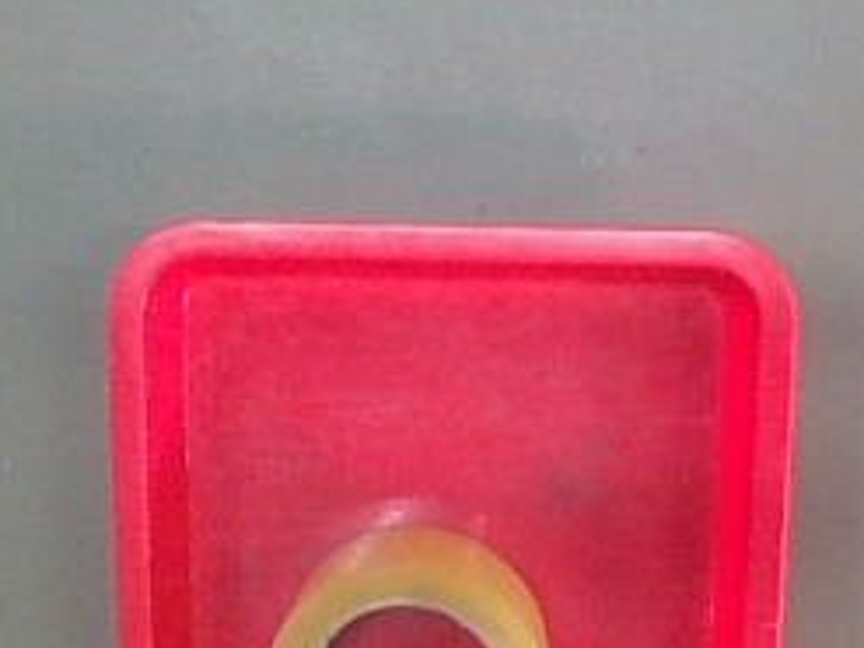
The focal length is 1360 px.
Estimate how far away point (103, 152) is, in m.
0.541
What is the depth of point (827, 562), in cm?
56.9
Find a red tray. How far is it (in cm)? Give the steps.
Position in the image: (543, 397)
Edge pixels: (120, 621), (778, 621)
Size in pixels = 778 - 120 = 658 px
Actual size ≈ 26.4 cm
Depth = focal length * actual size / size in pixels = 1360 * 26.4 / 658 = 54.6 cm
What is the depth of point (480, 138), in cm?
54.1
